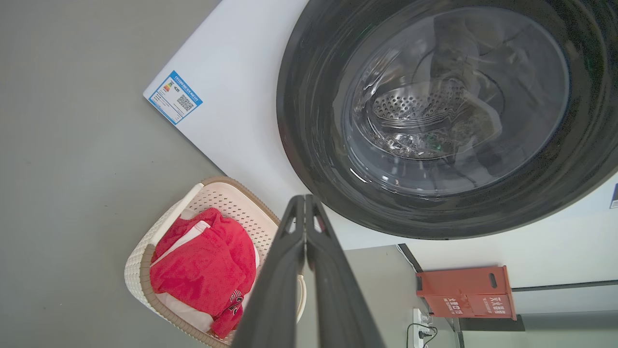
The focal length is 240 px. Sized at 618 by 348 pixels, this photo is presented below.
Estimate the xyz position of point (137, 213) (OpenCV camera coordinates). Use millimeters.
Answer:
(-300, 84, 406)

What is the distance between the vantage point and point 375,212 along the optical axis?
0.465 metres

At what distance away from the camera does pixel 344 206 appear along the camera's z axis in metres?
0.479

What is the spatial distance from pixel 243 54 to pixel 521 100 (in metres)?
0.405

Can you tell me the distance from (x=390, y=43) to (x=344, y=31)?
0.066 meters

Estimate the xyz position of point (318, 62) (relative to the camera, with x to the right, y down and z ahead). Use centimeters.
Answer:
(1.5, -14.0, 31.5)

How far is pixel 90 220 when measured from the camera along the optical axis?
1.146 feet

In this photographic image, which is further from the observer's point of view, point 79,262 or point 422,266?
point 422,266

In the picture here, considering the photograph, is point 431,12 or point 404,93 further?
point 404,93

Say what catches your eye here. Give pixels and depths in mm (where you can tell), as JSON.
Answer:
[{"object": "laundry basket", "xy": [160, 241]}, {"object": "orange box", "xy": [466, 293], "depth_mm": 1205}]

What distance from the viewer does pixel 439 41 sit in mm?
300

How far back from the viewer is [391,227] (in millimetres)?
471

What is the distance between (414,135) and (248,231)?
39.0 cm

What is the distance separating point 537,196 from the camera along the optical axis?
356 millimetres

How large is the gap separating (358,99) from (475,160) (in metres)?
0.235

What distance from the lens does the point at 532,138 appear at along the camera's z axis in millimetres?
334

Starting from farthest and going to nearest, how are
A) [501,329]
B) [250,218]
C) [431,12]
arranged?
[501,329]
[250,218]
[431,12]

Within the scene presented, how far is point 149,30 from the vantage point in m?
0.537
